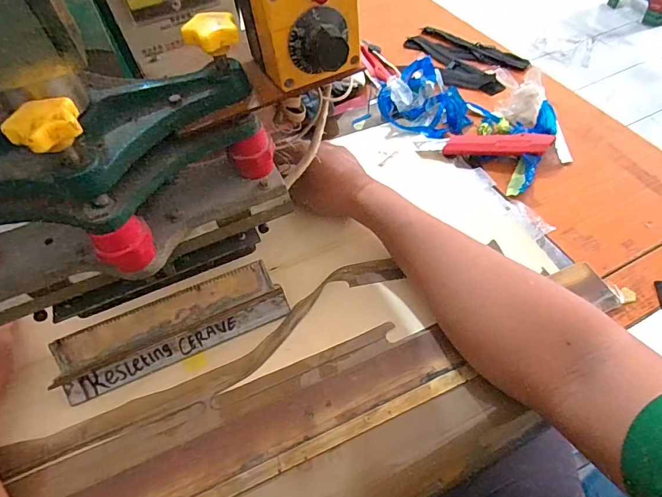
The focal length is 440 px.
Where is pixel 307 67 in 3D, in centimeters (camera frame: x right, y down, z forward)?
(-1.7, -13.5, 33.0)

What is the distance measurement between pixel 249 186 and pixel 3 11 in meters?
0.19

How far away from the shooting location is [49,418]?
40.1 cm

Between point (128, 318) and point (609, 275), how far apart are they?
46.9 cm

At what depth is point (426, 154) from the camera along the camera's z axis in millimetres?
565

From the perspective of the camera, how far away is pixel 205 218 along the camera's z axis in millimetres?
380

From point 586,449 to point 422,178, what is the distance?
1.141ft

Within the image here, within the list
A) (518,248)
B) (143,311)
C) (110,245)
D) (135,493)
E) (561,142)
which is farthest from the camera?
(561,142)

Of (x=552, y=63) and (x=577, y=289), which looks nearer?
(x=577, y=289)

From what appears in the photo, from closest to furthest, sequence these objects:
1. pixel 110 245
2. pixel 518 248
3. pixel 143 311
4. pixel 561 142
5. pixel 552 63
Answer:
pixel 110 245
pixel 143 311
pixel 518 248
pixel 561 142
pixel 552 63

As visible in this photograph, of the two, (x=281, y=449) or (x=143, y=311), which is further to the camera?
(x=143, y=311)

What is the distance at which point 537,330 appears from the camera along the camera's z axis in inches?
13.17

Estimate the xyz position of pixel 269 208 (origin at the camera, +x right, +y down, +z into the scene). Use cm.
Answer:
(-5.5, -3.6, 40.0)

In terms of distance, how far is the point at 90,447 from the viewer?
1.254 ft

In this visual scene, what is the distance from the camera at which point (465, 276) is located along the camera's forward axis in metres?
0.38

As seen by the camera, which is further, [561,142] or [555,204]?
[561,142]

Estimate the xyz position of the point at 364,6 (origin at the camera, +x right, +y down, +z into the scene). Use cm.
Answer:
(6.9, -48.0, 86.7)

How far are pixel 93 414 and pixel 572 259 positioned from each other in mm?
485

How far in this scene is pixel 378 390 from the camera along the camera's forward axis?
1.265 feet

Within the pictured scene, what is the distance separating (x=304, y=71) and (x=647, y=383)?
329 millimetres

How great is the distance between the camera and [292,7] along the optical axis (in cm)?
29.9

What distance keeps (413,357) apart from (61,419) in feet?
1.02

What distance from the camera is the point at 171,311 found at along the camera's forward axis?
416 mm
